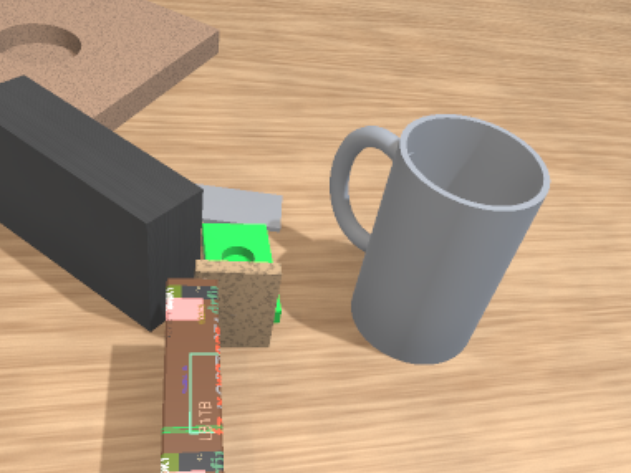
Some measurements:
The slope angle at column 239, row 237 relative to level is 1 deg.
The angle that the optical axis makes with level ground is 42 deg.
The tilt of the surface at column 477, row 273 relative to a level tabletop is 90 deg.
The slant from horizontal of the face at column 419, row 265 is 90 deg.
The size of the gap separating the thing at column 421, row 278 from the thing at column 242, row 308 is 0.05 metres.
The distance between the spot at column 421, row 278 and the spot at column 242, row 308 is 0.08 metres.
